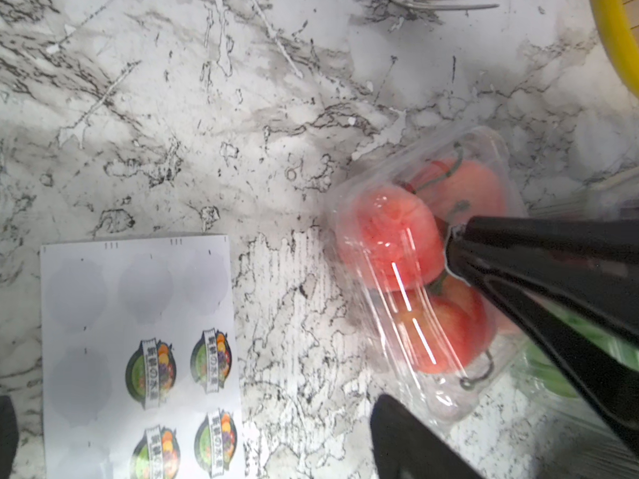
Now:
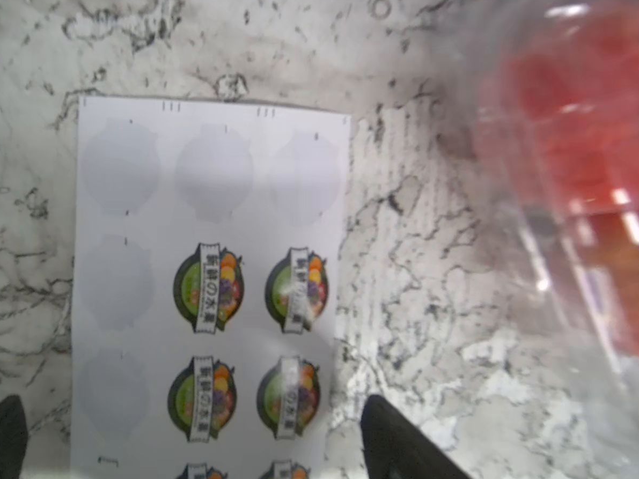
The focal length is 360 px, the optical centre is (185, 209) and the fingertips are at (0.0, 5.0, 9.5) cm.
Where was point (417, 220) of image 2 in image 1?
[315, 301]
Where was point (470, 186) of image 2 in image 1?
[341, 280]
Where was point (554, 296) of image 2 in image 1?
[387, 343]
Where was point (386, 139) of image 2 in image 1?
[297, 251]
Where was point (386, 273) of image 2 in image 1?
[300, 336]
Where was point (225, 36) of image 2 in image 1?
[207, 183]
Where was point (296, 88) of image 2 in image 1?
[247, 217]
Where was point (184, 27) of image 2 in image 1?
[182, 174]
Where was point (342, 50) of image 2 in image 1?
[272, 197]
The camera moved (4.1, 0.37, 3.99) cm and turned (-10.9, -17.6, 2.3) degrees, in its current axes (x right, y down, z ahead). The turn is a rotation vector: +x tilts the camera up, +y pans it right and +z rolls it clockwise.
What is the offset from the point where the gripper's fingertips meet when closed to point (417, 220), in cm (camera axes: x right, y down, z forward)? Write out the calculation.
In image 1: (315, 301)
Lens distortion: small
Without the rotation = (315, 301) rotated by (10.9, 17.6, -2.3) degrees = (457, 232)
Disparity in x = 457 - 417 = 40 px
Pixels from centre = 457 - 185 = 272 px
Depth = (focal length * move right - pixels from centre * move ahead) / disparity = (360 * 4.1 - 272 * 3.99) / 40 = (1476 - 1085.28) / 40 = 390.72 / 40 = 9.8 cm
Right of the camera = (x - centre x) * depth / focal length = (417 - 185) * 9.8 / 360 = 6.3 cm
Down from the camera = (y - centre y) * depth / focal length = (220 - 209) * 9.8 / 360 = 0.3 cm
From the fingertips = (right, down, depth) - fingertips = (6.3, 0.3, 9.8) - (0.0, 5.0, 9.5) = (6.3, -4.7, 0.3) cm
Between the fingers? no
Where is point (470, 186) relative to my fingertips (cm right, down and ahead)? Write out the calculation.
In image 1: (341, 280)
Lens distortion: small
Without the rotation = (341, 280) rotated by (10.9, 17.6, -2.3) degrees = (495, 208)
Disparity in x = 495 - 470 = 25 px
Pixels from centre = 495 - 185 = 310 px
Depth = (focal length * move right - pixels from centre * move ahead) / disparity = (360 * 4.1 - 310 * 3.99) / 25 = (1476 - 1236.9) / 25 = 239.1 / 25 = 9.6 cm
Right of the camera = (x - centre x) * depth / focal length = (470 - 185) * 9.6 / 360 = 7.6 cm
Down from the camera = (y - centre y) * depth / focal length = (186 - 209) * 9.6 / 360 = -0.6 cm
From the fingertips = (right, down, depth) - fingertips = (7.6, -0.6, 9.6) - (0.0, 5.0, 9.5) = (7.6, -5.6, 0.1) cm
Between the fingers? no
